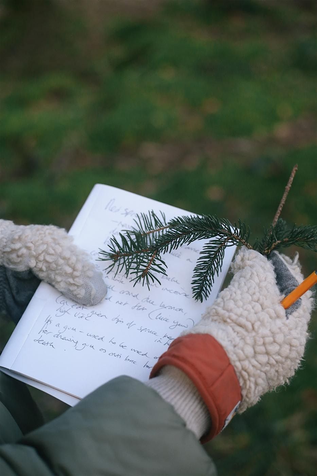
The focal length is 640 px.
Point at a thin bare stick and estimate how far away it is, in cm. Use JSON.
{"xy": [284, 196], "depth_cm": 73.9}
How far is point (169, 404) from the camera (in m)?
0.628
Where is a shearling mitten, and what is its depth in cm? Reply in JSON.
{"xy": [240, 341], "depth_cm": 65.7}
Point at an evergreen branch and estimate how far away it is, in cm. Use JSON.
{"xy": [208, 268], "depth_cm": 73.0}
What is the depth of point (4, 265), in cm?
76.8
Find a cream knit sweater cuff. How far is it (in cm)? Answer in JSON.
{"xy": [182, 398], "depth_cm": 64.1}
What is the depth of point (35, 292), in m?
0.763
